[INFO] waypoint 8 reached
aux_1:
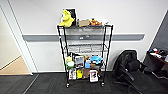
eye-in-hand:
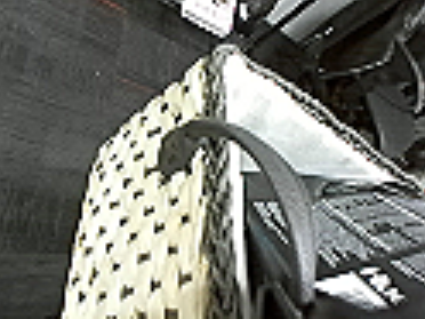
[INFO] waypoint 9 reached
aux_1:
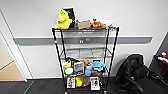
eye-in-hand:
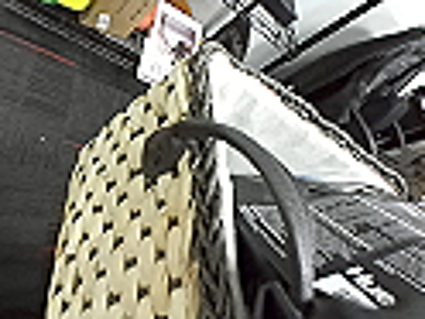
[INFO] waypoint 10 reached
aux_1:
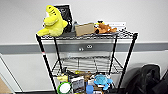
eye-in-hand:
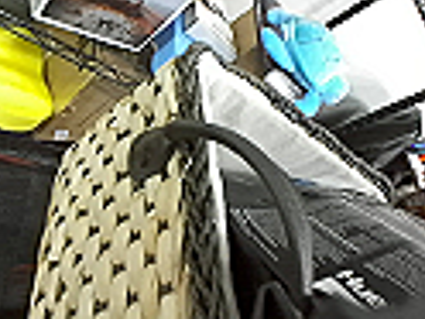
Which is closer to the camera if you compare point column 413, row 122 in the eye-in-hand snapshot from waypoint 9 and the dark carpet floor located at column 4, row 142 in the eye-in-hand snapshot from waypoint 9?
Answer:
The dark carpet floor located at column 4, row 142 in the eye-in-hand snapshot from waypoint 9.
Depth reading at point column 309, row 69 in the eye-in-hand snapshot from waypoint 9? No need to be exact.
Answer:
120 centimeters.
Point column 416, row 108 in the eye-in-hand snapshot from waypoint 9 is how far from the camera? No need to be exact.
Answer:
189 centimeters.
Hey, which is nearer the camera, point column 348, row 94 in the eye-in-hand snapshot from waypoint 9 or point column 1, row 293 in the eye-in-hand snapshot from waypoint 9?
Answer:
Point column 1, row 293 in the eye-in-hand snapshot from waypoint 9.
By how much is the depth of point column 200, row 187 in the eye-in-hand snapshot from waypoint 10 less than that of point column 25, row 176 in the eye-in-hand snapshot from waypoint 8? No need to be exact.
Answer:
63 centimeters.
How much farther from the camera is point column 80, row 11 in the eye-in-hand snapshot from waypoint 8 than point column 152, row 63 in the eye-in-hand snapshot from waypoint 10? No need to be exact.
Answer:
46 centimeters.
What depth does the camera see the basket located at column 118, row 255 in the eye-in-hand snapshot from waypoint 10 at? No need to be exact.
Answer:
17 centimeters.
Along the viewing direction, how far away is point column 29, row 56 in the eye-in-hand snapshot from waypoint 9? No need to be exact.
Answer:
95 centimeters.
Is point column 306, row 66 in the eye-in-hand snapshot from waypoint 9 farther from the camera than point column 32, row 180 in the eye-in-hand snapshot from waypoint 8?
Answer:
Yes.
